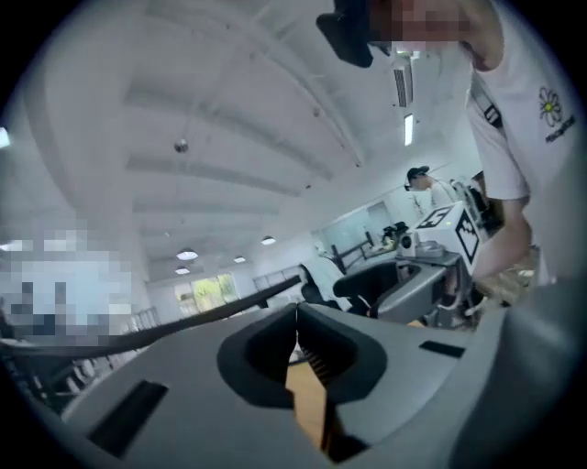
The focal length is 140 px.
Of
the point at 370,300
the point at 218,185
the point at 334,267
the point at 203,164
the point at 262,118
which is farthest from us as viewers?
the point at 218,185

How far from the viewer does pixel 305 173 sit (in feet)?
13.706

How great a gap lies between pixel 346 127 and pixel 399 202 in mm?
2548

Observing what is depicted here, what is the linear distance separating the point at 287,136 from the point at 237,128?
1.072 metres

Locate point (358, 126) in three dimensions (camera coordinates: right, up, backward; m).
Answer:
(1.443, 2.454, -2.494)

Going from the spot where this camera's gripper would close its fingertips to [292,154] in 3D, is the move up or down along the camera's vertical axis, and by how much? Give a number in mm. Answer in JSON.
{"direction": "up", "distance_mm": 1983}

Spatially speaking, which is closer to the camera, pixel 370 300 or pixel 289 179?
pixel 370 300

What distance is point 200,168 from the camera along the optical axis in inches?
102.88

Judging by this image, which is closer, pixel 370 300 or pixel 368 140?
pixel 370 300

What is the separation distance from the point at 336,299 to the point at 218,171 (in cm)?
359.1

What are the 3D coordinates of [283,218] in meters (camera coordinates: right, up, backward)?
(-0.453, 0.718, -5.942)

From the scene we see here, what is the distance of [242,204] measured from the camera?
4.606 meters

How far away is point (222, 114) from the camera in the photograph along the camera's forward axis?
5.494ft

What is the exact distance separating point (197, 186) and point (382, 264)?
4041 millimetres

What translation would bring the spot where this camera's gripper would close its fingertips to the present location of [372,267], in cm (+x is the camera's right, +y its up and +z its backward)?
(11.1, 0.3, -8.1)

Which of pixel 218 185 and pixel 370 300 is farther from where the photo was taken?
pixel 218 185

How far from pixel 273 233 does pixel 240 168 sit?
11.800 ft

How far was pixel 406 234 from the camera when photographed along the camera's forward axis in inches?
6.47

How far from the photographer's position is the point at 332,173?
446.8 centimetres

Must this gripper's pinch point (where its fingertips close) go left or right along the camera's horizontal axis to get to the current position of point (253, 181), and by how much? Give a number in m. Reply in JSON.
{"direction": "left", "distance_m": 1.169}

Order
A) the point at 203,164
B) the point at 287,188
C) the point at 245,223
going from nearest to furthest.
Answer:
the point at 203,164 < the point at 287,188 < the point at 245,223

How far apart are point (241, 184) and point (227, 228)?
2587 millimetres

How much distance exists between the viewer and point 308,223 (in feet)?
17.259

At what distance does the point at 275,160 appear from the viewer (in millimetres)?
3267

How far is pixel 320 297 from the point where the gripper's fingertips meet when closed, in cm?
86.8

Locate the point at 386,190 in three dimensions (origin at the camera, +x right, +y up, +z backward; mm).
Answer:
(2736, 1310, -3563)

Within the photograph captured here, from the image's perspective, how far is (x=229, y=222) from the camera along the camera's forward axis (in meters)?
5.047
